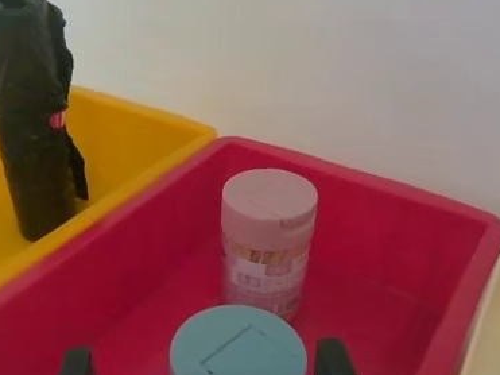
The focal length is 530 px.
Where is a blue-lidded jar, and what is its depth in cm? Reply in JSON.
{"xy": [237, 358], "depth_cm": 18.8}
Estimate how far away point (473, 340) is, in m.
0.20
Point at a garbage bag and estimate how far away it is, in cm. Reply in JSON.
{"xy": [28, 122], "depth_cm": 31.9}
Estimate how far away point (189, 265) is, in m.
0.35
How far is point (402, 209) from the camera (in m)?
0.30
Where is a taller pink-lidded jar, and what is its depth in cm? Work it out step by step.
Pixel: (268, 236)
Endpoints: (223, 233), (308, 247)
Apparent span = sqrt((308 - 223)^2 + (247 - 233)^2) = 86 px
True span: about 4.4 cm
Depth = focal length * true span / apparent span = 530 * 4.4 / 86 = 27.1 cm
